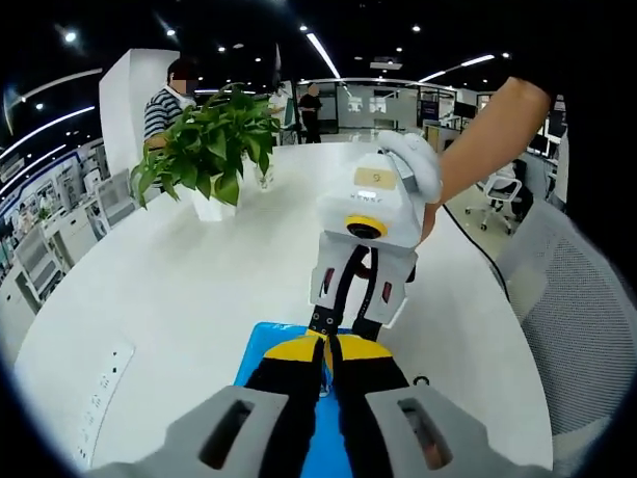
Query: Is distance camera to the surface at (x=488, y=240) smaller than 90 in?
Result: Yes.
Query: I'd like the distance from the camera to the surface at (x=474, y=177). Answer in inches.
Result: 7.5
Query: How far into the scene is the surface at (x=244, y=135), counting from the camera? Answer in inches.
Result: 16.5
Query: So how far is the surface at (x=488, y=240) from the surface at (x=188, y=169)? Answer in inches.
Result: 86.2
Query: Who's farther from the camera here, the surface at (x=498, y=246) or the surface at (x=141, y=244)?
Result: surface at (x=498, y=246)
